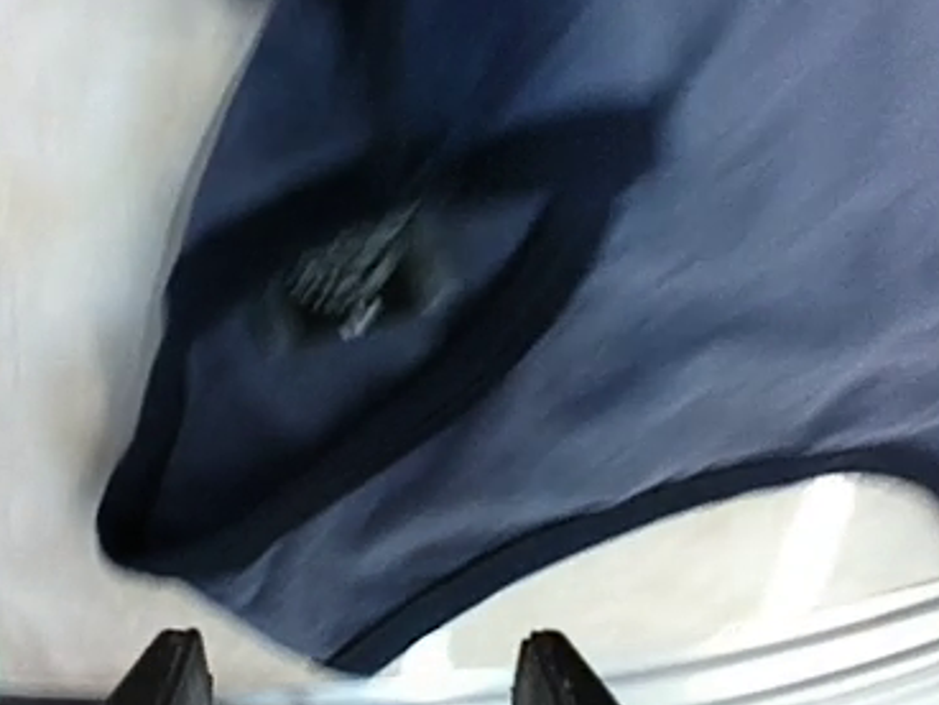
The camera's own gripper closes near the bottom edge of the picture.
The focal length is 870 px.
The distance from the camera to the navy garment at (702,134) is one hundred eighty-two millimetres.
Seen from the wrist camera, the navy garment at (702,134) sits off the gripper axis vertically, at twenty-eight millimetres up.
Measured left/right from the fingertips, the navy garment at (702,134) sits seventy-six millimetres right.
